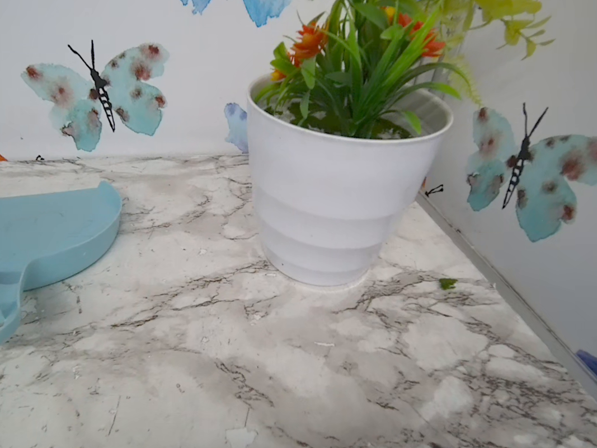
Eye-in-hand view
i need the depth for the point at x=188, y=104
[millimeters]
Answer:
approximately 430 mm
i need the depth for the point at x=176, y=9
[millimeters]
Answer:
approximately 388 mm
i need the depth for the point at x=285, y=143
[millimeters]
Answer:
approximately 216 mm
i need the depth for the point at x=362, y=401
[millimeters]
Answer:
approximately 221 mm
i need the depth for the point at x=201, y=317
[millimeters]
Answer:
approximately 248 mm
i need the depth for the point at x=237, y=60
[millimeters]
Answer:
approximately 428 mm
